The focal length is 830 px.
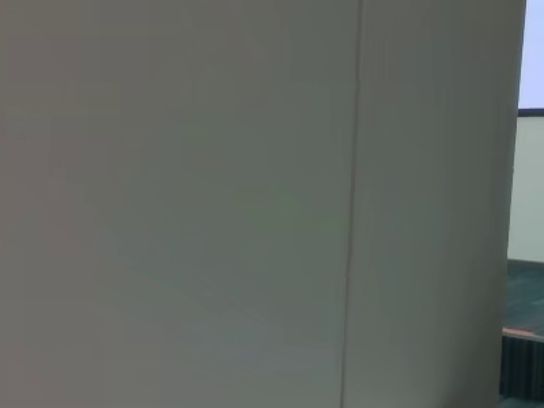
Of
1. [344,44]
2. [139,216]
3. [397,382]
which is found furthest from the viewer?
[397,382]

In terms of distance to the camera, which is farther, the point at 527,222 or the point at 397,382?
the point at 527,222

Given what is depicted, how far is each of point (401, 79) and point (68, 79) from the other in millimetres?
338

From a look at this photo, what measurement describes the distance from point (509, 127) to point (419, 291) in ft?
0.82

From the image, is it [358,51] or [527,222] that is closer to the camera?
[358,51]

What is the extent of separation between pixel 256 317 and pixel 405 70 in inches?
10.19

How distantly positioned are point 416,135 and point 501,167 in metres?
0.21

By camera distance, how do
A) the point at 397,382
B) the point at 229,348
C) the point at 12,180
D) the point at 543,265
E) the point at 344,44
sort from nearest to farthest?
the point at 12,180, the point at 229,348, the point at 344,44, the point at 397,382, the point at 543,265

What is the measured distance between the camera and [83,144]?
40.6 centimetres

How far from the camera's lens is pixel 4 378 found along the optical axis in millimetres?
379

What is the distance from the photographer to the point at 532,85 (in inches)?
184.64

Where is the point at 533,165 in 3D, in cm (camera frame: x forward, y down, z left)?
(473.2, -21.7, -147.4)

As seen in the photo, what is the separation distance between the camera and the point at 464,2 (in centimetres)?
75.9

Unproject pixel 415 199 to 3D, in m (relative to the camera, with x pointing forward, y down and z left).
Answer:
(0.704, -0.004, -0.121)

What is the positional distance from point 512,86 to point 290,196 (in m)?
0.42

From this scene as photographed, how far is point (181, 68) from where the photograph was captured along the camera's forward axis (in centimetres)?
45.7

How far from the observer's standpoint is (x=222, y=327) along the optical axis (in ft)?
1.64

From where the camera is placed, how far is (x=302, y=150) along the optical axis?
0.56 m

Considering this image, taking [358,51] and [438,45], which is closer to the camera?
[358,51]

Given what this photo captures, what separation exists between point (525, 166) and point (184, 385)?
4538 millimetres

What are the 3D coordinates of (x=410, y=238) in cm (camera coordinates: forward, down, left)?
(70.1, 2.9, -11.7)

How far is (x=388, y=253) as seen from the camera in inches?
26.36

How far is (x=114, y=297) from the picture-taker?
0.43 metres
